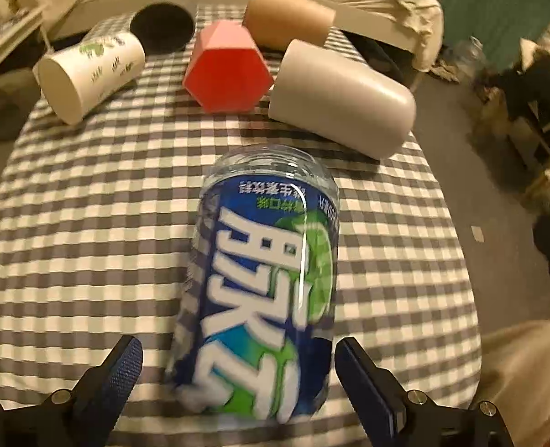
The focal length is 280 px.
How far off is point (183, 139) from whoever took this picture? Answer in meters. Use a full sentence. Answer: The distance from the camera to point (183, 139) is 0.199 meters.
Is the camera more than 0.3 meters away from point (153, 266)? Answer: No
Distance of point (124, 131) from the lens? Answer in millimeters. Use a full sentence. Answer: Relative to the camera, point (124, 131) sits at a depth of 194 millimeters.
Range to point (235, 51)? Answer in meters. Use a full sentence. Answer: The camera is separated from point (235, 51) by 0.173 meters.
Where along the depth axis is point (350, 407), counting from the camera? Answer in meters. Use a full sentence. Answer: Along the camera's viewing axis, point (350, 407) is 0.132 meters out.
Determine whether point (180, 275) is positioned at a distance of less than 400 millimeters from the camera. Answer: Yes
